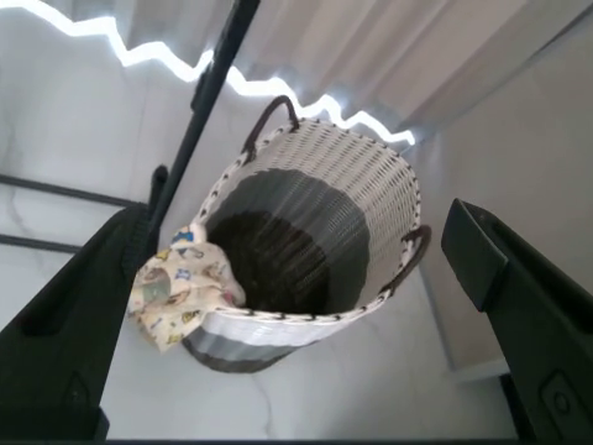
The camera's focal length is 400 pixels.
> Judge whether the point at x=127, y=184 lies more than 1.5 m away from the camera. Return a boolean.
False
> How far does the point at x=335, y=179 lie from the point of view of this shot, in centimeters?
86.6 cm or so.
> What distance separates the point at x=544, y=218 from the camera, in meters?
Depth: 1.098 m.
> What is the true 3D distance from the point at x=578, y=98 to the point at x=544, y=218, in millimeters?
Best guess: 322 mm.
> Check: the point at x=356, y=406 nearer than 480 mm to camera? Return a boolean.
False
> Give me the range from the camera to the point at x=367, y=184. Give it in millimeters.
It's roughly 867 mm from the lens.
